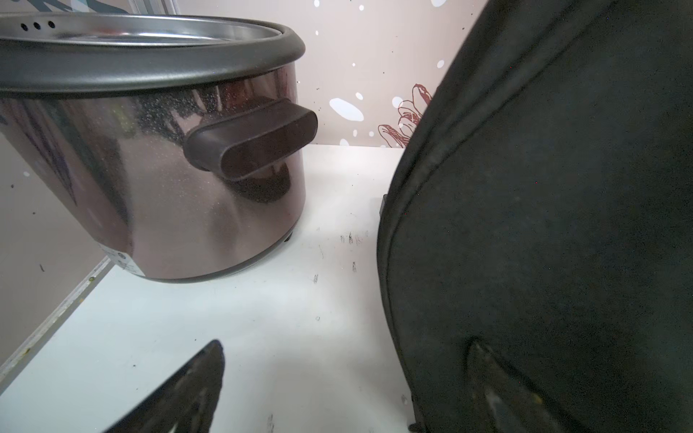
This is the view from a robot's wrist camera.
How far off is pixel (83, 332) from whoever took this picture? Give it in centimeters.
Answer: 19.5 centimeters or so.
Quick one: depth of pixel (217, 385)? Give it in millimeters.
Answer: It's 91 millimeters away.
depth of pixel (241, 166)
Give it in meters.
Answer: Roughly 0.133 meters from the viewpoint.
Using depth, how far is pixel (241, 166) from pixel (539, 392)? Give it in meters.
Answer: Just about 0.146 meters.
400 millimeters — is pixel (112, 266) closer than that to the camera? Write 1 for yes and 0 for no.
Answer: 1
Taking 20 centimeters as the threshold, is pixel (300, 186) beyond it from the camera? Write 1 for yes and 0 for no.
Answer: 1
